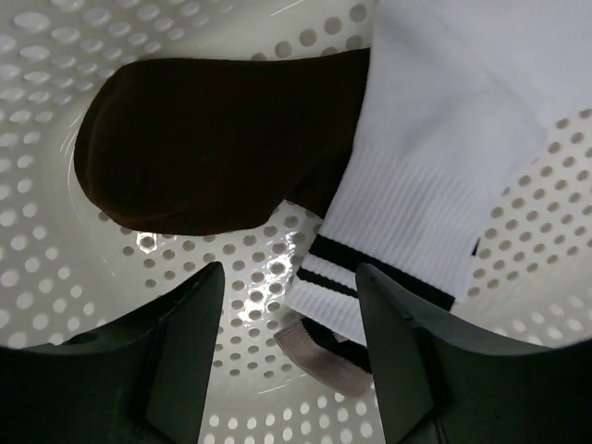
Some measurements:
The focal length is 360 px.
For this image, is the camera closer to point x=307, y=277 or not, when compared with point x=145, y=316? no
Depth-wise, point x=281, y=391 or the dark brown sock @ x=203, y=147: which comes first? The dark brown sock @ x=203, y=147 is nearer the lens.
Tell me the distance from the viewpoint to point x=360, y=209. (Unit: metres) The camera is 0.167 m from point x=360, y=209.
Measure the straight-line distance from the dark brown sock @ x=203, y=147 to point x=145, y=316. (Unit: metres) My estimate is 0.091 m.
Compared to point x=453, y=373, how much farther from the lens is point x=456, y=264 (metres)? 0.109 m more distance.
